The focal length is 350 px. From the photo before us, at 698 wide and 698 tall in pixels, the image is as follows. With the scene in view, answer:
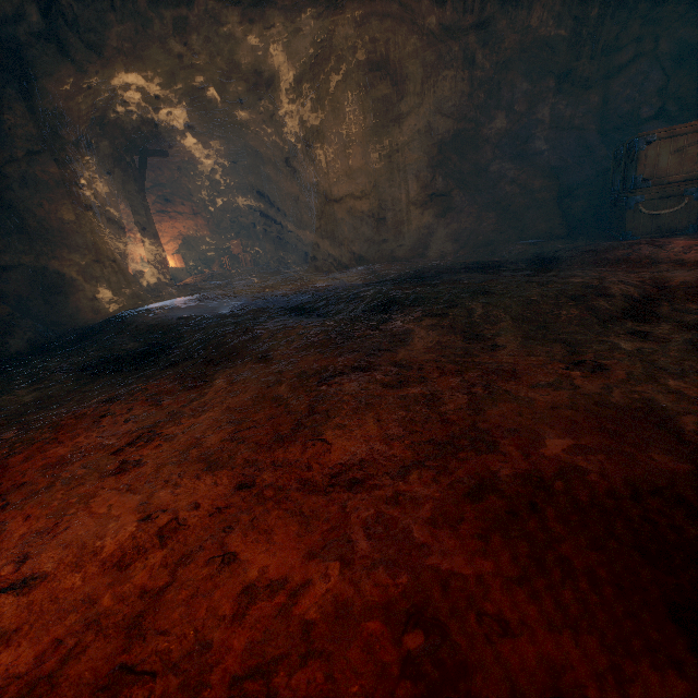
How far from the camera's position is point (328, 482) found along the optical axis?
128cm

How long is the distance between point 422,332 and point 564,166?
32.1ft

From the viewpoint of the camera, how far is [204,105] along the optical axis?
9.00 meters

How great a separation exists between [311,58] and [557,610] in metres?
9.72

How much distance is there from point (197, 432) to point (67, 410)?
4.10ft

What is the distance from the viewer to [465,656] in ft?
2.33

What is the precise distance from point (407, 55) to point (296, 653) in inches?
389

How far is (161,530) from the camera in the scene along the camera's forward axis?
1.19 m

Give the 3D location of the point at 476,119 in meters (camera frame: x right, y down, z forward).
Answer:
(3.34, -6.04, 9.18)

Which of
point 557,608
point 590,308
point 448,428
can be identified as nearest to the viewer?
point 557,608

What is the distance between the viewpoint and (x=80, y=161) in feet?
23.7

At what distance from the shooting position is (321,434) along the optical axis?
159 centimetres

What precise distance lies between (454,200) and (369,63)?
365 centimetres

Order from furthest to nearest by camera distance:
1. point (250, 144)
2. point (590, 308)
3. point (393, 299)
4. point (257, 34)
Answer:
point (250, 144)
point (257, 34)
point (393, 299)
point (590, 308)

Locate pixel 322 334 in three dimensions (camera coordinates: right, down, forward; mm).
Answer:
(-228, -126, 2980)

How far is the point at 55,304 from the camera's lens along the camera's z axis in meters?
6.65

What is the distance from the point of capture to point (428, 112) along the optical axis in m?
8.83

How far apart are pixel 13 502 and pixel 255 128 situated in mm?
11283

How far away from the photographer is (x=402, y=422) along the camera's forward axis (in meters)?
1.60

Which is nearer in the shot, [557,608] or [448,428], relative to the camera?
[557,608]

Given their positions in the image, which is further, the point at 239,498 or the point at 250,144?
the point at 250,144

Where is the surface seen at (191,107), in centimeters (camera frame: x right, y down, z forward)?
(-404, -619, 895)
